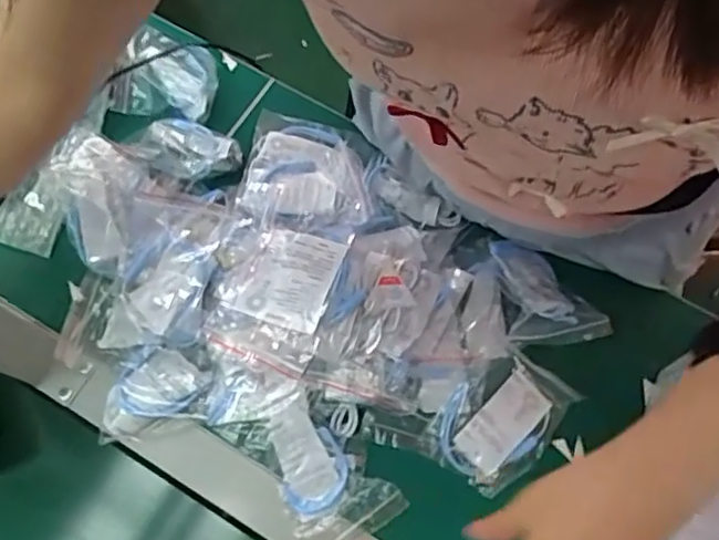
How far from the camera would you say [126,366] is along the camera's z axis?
1.729 ft

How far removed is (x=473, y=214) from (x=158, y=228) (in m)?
0.267

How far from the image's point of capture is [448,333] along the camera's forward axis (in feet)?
1.760

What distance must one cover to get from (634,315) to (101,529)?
3.744ft

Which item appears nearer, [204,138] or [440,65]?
[440,65]

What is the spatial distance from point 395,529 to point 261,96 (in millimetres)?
393

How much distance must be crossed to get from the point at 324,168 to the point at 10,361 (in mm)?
315

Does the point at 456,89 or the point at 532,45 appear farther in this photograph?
the point at 456,89

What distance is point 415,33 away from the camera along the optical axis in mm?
250

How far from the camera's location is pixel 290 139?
59.9 cm

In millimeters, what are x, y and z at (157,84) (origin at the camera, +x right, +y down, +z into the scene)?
(-181, -166, 601)

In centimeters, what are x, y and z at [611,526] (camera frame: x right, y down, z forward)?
(12.3, 12.5, 32.8)

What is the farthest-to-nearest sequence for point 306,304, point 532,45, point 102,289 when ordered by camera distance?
point 102,289 → point 306,304 → point 532,45

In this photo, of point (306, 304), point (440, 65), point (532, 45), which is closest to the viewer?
point (532, 45)

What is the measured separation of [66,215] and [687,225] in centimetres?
49.7

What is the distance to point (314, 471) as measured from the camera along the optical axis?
503 millimetres

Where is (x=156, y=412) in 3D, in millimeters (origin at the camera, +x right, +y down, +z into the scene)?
(-155, 109, 515)

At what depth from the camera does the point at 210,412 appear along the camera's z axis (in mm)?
523

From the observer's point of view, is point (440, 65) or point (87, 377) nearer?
point (440, 65)

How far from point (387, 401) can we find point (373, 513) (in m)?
0.083

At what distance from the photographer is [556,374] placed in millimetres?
542

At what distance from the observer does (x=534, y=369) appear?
528 mm

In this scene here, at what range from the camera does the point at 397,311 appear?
1.718ft
